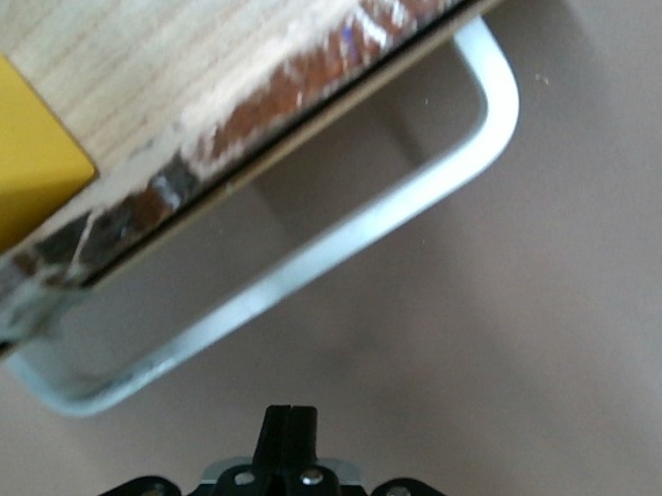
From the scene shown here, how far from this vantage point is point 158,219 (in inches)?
4.25

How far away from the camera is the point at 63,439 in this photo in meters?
0.359

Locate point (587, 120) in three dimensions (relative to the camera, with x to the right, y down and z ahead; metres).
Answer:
(0.124, -0.062, 0.254)

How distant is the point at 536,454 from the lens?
30.2 centimetres

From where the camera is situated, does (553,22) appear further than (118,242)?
Yes

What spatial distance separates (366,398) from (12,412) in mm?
248

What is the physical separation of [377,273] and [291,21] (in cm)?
16.5

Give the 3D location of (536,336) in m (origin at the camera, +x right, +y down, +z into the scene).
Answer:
(0.111, 0.048, 0.285)

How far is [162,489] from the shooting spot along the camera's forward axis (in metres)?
0.113

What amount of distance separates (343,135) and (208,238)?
98mm

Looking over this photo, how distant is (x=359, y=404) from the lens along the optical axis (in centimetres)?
31.4

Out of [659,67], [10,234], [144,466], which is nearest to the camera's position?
[10,234]

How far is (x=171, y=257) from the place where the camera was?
1.018ft

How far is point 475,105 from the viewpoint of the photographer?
0.857 ft

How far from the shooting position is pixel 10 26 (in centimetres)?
16.7

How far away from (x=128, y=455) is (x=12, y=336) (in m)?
0.263

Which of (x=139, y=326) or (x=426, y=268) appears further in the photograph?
(x=139, y=326)
